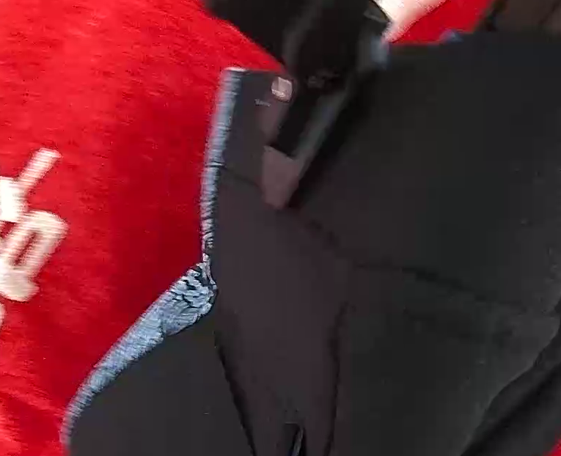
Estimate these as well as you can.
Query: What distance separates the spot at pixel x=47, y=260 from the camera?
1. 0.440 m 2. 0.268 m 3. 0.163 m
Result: 2
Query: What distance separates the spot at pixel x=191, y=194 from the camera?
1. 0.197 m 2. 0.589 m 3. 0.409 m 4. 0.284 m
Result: 4
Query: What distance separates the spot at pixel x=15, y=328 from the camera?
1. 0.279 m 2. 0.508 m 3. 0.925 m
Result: 1
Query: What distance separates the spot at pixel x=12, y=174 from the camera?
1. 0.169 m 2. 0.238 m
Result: 2
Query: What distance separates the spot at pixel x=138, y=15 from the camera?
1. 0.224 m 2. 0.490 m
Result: 1
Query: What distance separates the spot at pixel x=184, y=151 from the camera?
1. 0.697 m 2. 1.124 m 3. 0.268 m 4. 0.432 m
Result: 3
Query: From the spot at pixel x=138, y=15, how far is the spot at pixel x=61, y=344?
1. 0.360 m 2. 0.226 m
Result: 2
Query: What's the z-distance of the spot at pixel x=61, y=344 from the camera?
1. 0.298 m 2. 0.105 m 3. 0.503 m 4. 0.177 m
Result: 1
